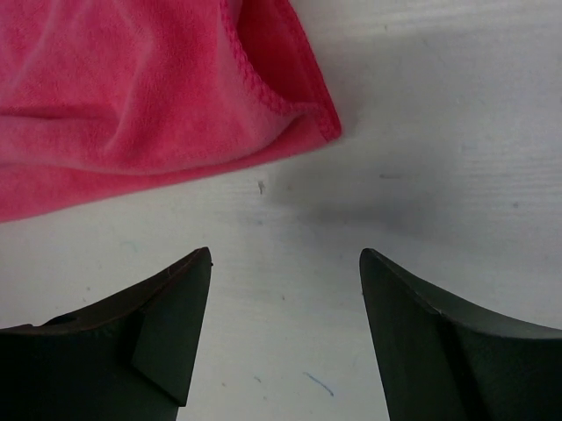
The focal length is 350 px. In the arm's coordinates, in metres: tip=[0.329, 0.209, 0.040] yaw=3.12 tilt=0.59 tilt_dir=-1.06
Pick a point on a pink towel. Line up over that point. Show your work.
Pink towel: pixel (129, 96)
Spot straight below the gripper: (305, 230)
Offset right in the image ≈ -0.081 m
Offset up in the image ≈ 0.065 m
Image right, in the arm's axes = (cos(yaw), sin(yaw)) = (cos(3.12), sin(3.12)) = (-1.000, 0.022)
Image up, in the arm's axes = (-sin(yaw), cos(yaw)) = (-0.022, -1.000)
Move = offset right × image right + offset up × image up = -0.081 × (-1.000, 0.022) + 0.065 × (-0.022, -1.000) = (0.080, -0.067) m
New position = tip + move = (0.329, 0.209) + (0.080, -0.067) = (0.409, 0.142) m
Length of the move = √(0.080² + (-0.067)²) = 0.104 m
Lined up before the move (within 0.02 m)? 0.104 ≥ 0.02, so no
